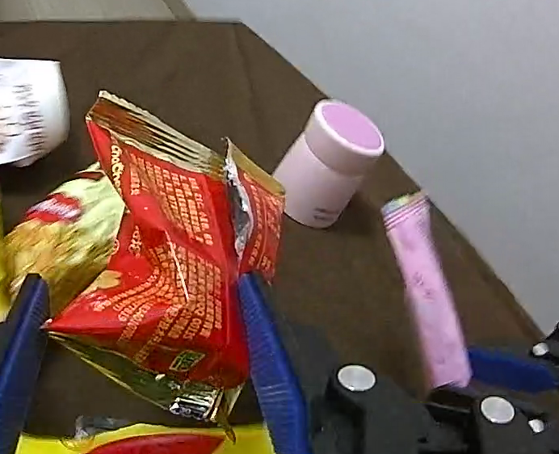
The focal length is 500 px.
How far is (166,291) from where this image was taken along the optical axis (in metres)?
0.105

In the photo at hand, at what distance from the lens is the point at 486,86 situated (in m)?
0.733

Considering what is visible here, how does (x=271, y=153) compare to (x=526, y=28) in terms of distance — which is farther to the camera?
(x=526, y=28)

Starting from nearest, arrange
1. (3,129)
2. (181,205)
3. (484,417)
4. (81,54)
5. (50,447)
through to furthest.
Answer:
(484,417) → (181,205) → (50,447) → (3,129) → (81,54)

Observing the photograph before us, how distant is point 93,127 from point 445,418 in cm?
10.6

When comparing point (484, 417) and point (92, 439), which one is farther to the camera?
point (92, 439)

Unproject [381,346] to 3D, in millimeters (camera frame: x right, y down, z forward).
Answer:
(62, 69, 282)

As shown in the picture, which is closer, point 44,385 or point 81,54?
point 44,385

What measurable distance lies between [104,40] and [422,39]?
623 mm

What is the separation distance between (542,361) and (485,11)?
0.659 m

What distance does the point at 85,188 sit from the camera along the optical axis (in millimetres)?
211

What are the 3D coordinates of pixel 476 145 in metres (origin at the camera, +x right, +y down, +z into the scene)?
(0.334, -0.121, 0.775)

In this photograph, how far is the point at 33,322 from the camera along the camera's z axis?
0.090 metres

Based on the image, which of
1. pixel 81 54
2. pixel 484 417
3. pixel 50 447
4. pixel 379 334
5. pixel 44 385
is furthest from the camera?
pixel 81 54

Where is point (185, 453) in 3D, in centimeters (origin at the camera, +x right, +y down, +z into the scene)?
(-3.1, 8.6, 17.3)

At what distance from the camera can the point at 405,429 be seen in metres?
0.075

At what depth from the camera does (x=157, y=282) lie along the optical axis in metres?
0.106

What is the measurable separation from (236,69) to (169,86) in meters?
0.088

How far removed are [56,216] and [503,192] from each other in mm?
727

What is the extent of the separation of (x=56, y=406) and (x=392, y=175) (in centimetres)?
32.6

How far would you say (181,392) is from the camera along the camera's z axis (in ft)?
0.373

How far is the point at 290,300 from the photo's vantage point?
0.272m

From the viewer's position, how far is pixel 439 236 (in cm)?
39.0
